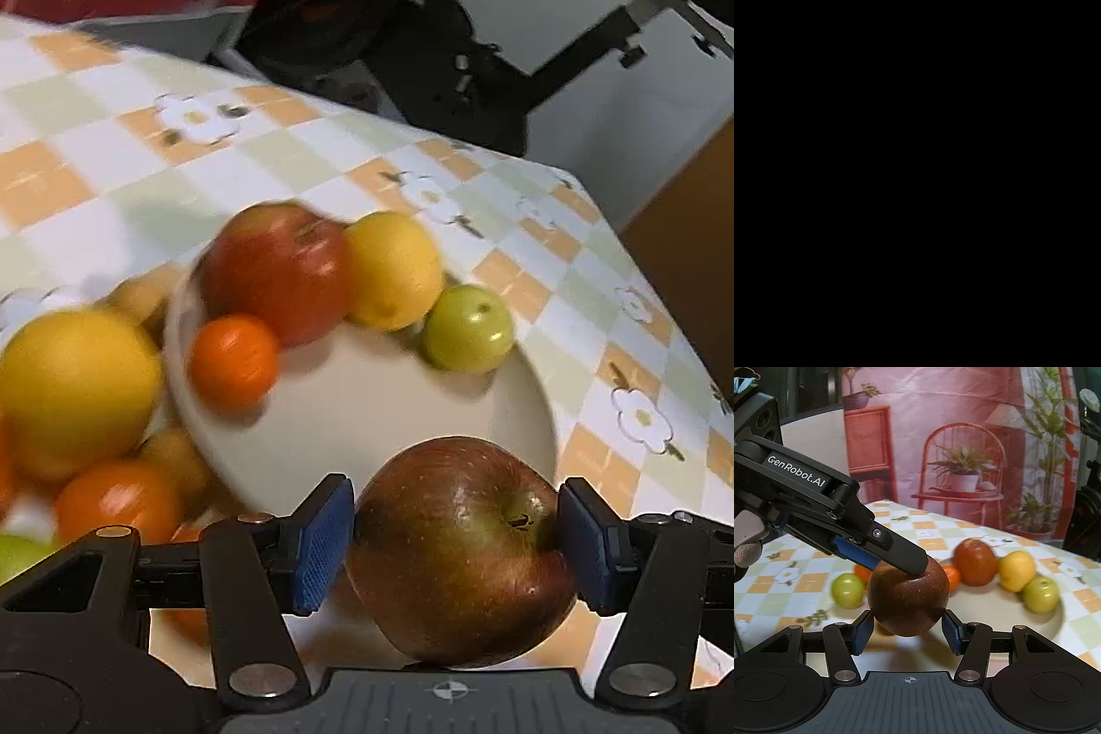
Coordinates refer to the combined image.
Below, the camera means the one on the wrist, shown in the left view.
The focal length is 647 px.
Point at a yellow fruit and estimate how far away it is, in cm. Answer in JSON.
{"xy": [393, 269], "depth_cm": 30.0}
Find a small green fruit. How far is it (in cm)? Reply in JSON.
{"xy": [470, 327], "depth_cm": 32.2}
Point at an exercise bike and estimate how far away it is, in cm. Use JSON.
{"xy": [458, 19], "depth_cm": 100.7}
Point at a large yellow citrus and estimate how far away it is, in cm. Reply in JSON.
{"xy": [74, 390], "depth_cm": 17.3}
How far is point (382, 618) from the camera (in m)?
0.14
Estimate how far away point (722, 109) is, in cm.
126.9
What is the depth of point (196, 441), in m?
0.21
